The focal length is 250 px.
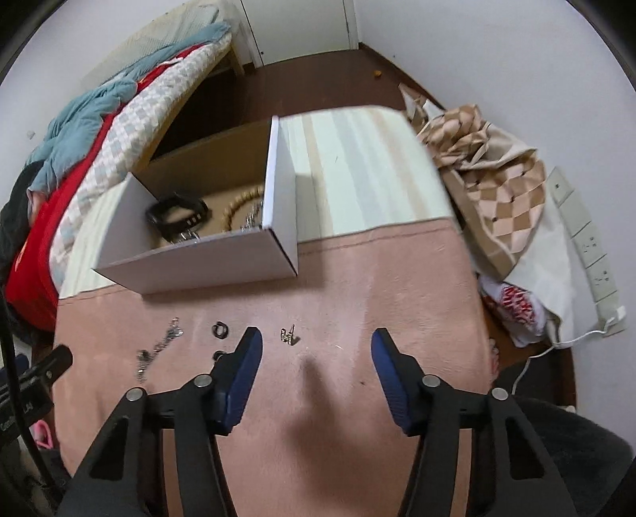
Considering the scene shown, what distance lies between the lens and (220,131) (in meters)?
1.116

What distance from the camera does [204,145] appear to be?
193 millimetres

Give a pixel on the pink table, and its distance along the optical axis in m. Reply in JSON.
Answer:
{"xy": [357, 286], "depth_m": 0.181}

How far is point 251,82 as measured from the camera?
4.586 feet

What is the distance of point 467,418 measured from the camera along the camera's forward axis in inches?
2.37

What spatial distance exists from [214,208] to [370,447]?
258 mm

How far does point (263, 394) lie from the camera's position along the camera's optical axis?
0.159m

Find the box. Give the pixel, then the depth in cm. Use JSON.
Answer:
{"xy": [198, 267], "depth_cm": 16.4}

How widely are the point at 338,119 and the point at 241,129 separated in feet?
0.471

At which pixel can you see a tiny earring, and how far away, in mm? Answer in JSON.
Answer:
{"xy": [289, 335], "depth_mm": 175}

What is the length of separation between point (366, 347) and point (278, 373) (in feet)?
0.217

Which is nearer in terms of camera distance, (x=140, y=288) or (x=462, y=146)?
(x=140, y=288)

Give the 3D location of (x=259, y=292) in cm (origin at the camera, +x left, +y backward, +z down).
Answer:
(4.6, -19.2, 1.8)

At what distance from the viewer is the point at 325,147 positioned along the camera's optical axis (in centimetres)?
25.1

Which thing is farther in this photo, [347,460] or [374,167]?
[374,167]

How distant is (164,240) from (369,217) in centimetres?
21.7

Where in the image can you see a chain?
(157,349)

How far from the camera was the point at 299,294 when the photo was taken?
186 mm

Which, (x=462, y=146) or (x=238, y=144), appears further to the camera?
(x=462, y=146)

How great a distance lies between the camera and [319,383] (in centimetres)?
15.8

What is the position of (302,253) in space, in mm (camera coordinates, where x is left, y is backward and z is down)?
(11, -201, -13)
